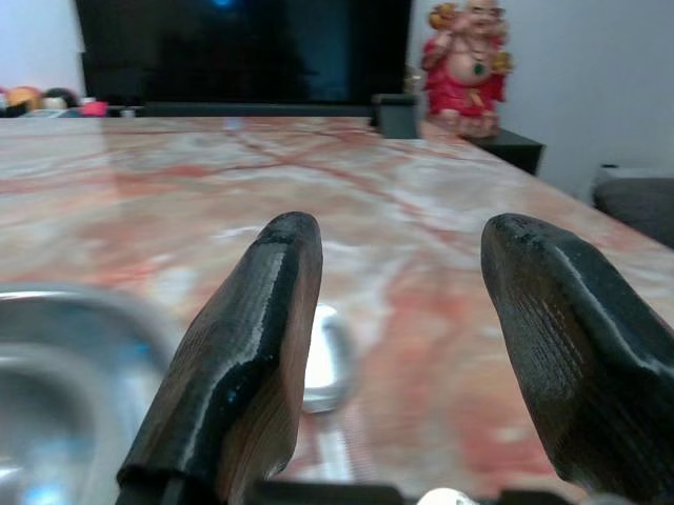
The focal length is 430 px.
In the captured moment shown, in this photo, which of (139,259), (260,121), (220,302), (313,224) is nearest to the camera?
(220,302)

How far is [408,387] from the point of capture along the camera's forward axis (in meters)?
0.183

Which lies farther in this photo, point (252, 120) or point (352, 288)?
point (252, 120)

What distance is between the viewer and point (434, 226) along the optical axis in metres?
0.343

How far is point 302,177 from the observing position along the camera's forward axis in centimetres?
46.1

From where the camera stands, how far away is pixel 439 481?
145 mm

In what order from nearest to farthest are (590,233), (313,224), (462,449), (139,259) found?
(313,224) → (462,449) → (139,259) → (590,233)

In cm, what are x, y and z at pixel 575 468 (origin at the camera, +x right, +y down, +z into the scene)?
(3.7, 3.5, 6.5)

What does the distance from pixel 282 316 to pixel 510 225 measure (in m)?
0.052

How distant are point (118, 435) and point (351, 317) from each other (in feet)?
0.409

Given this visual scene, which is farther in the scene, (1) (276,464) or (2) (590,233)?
(2) (590,233)

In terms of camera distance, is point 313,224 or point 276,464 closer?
point 276,464

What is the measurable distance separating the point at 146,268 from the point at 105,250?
48 millimetres

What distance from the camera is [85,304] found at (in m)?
0.166

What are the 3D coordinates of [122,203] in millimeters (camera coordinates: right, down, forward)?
(-192, -39, 379)

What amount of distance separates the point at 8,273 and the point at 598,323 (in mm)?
320

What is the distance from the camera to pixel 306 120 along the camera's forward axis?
0.811 m

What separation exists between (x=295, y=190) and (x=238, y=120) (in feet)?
1.477

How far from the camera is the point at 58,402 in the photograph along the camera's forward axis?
143 mm

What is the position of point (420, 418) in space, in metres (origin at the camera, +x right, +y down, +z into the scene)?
(0.034, 0.069, 0.169)

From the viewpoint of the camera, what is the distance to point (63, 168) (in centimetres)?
48.0

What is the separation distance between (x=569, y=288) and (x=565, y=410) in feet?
0.062

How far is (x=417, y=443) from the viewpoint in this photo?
0.158m
